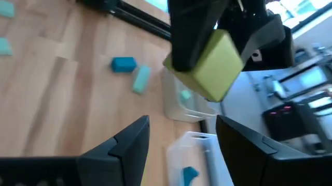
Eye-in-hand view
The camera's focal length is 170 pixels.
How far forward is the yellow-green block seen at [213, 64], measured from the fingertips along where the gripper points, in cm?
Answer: For the fingertips to be even with the yellow-green block seen at [213, 64], the arm must advance 0.6 centimeters.
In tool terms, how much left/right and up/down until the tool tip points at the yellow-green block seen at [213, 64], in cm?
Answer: Aiming the tool tip at the yellow-green block seen at [213, 64] without moving forward requires 1.7 centimeters to the right and 3.6 centimeters up.
